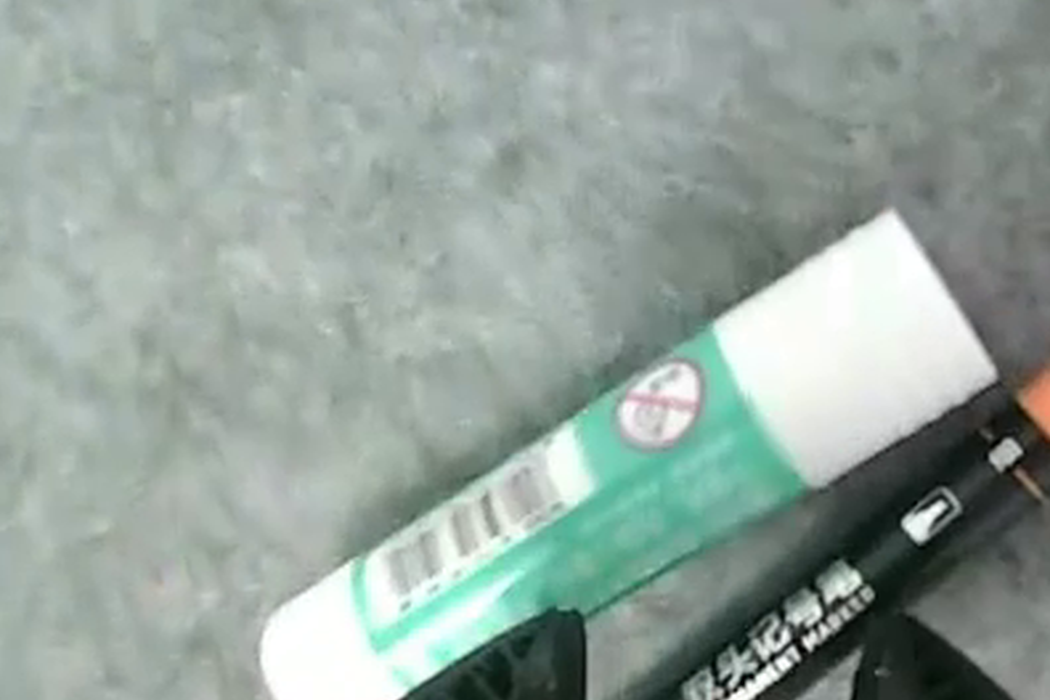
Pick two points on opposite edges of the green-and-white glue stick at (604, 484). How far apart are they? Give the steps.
Physical span ≈ 1.9 cm
Endpoints: (565, 423), (659, 571)
Apparent span = √((659 - 565)² + (571 - 423)²) = 175 px
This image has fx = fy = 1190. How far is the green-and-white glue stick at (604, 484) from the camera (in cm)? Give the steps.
Distance = focal length · physical span / apparent span = 1190 · 1.9 / 175 = 12.9 cm
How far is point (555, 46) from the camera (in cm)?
13.5
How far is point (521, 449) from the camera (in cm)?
14.2
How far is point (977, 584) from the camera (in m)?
0.133
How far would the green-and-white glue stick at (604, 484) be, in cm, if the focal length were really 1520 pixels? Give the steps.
Distance = focal length · physical span / apparent span = 1520 · 1.9 / 175 = 16.5 cm
